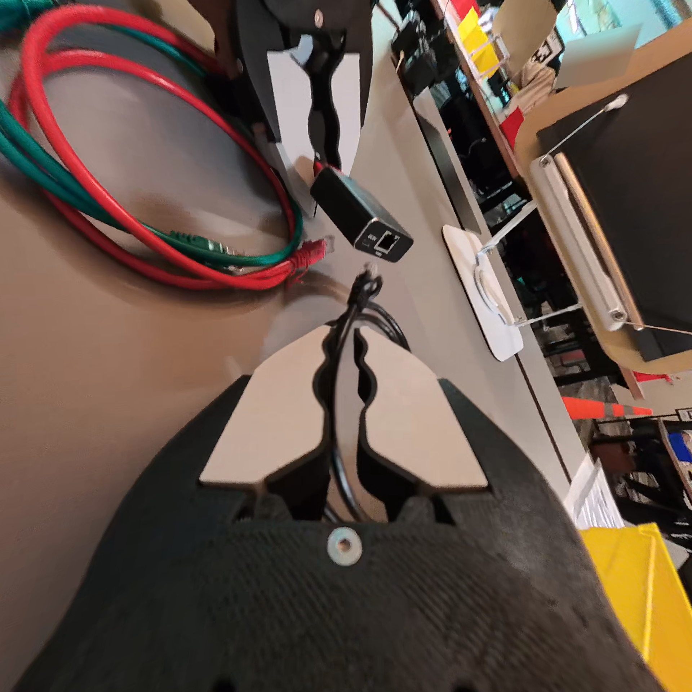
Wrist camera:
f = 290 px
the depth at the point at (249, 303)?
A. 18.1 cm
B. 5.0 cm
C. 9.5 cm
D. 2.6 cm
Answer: A. 18.1 cm
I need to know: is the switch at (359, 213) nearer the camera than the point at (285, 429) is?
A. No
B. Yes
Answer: A. No
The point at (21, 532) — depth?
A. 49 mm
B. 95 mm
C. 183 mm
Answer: B. 95 mm
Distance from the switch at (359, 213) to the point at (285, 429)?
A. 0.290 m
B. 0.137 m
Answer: B. 0.137 m
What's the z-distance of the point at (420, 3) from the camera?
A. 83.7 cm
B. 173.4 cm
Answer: B. 173.4 cm
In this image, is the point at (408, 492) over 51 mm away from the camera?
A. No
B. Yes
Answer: B. Yes
